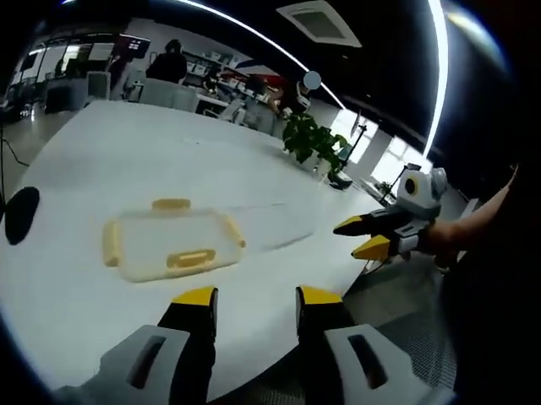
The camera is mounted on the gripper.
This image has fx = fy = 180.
(1) What's the camera depth reading for the point at (316, 173)? No need to be exact.
Solution: roughly 91 cm
(2) Does the container at (169, 245) appear closer to the camera than the point at (237, 56) in this picture? Write 1 for yes and 0 for no.
Solution: 1
(3) Between the point at (233, 251) and the point at (385, 197), which is further from where the shot was taken?
Solution: the point at (385, 197)
(4) please estimate depth for the point at (222, 295)
No need to be exact.
Solution: roughly 19 cm
(5) The point at (261, 69) — depth? No need to be exact.
Solution: roughly 464 cm
(6) What's the depth of the point at (188, 100) in this frame? No need to be exact.
Solution: roughly 119 cm
(7) The container at (169, 245) to the point at (188, 100), how far? No need to be exact.
Solution: roughly 143 cm
